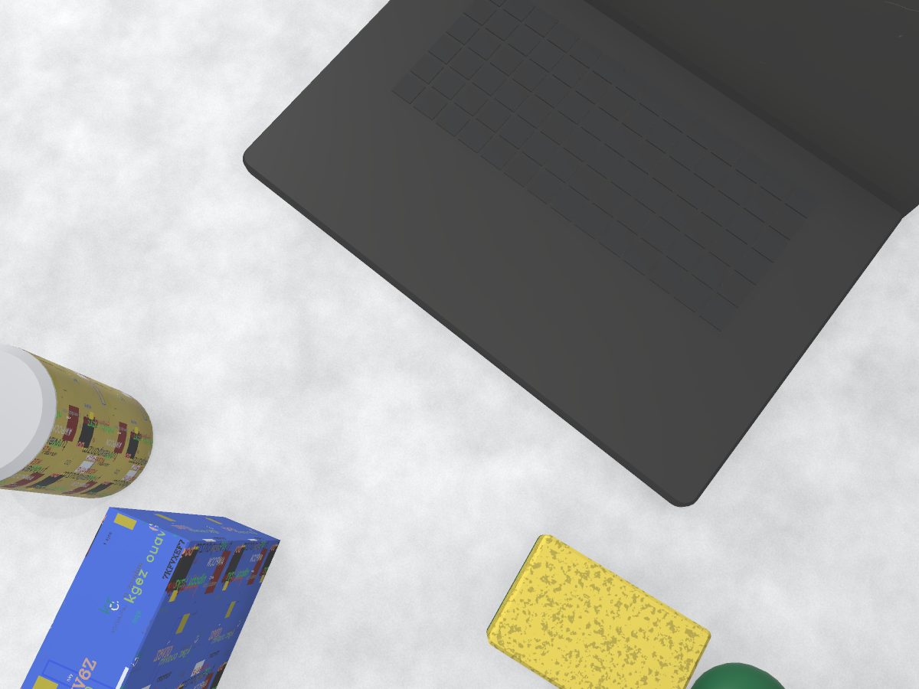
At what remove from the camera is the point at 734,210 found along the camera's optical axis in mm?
490

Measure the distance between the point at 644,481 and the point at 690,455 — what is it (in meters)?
0.031

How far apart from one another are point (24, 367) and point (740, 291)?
39.5cm

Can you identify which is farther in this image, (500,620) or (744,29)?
(744,29)

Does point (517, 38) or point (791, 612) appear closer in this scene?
point (791, 612)

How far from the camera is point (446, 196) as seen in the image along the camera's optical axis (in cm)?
49.5

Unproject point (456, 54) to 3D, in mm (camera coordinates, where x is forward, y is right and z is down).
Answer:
(520, -2, -195)

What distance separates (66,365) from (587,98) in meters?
0.374

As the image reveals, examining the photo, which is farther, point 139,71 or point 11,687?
point 139,71

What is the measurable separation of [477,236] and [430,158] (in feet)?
0.205

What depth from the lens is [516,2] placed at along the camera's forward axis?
528 millimetres

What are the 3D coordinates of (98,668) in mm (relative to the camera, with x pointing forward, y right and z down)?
(296, -138, 124)

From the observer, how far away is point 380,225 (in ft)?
1.611

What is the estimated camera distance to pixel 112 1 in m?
0.547

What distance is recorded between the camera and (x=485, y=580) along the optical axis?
0.449 m

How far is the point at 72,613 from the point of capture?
301 mm

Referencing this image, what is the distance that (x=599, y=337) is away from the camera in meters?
0.472
